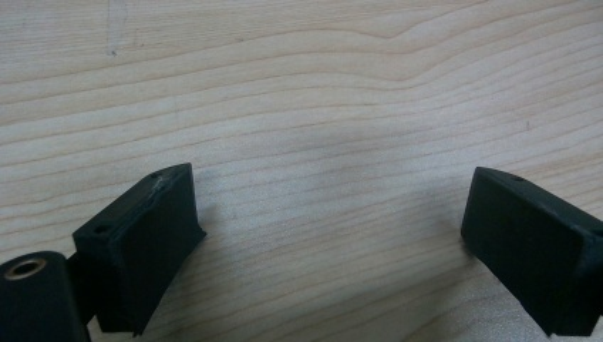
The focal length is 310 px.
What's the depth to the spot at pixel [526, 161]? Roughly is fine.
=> About 11 centimetres from the camera.
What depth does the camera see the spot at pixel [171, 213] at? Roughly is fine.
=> 8 centimetres, roughly.
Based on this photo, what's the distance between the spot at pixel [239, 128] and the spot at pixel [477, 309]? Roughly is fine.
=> They're about 10 centimetres apart.
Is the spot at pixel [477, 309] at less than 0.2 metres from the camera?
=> Yes.
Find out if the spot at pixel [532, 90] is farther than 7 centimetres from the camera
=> Yes.
